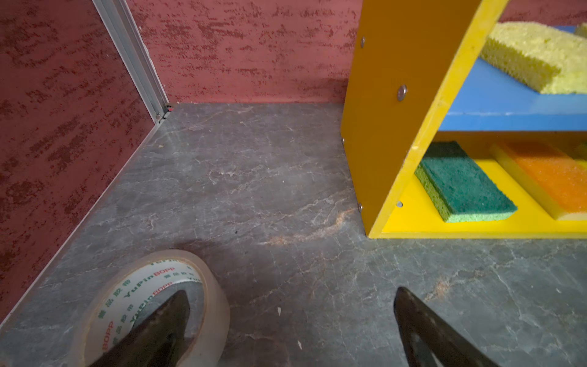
range to the spot at pixel column 304, row 53 = 0.401 meters
the tape roll at column 148, row 303–the spot at pixel column 122, row 259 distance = 0.061 meters
the spot at pixel column 79, row 57 vs the spot at pixel column 122, row 259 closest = the spot at pixel column 122, row 259
the tape roll at column 148, row 303 depth from viewpoint = 0.189 meters
